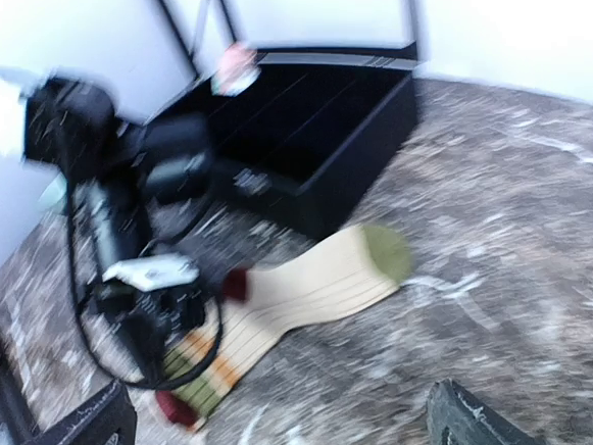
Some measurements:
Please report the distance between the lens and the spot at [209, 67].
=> 83.3 centimetres
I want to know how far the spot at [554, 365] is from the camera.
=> 19.6 centimetres
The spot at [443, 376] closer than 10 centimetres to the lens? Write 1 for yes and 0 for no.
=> 0
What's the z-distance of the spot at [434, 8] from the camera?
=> 44.3 centimetres
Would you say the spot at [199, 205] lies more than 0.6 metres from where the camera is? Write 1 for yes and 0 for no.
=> 0
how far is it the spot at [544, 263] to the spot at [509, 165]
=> 13.3 centimetres
